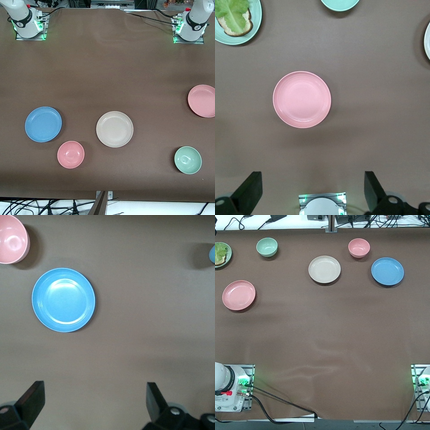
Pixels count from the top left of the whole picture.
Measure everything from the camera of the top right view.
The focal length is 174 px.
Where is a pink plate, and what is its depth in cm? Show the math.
Location: (302, 99)
Edges: (272, 99), (331, 99)
Span in the image = 331 - 272 = 59 px
Real span ≈ 19.9 cm
Depth = focal length · real span / span in the image = 174 · 19.9 / 59 = 58.7 cm
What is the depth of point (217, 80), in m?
0.597
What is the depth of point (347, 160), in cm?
67.8
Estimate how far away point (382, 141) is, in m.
0.661
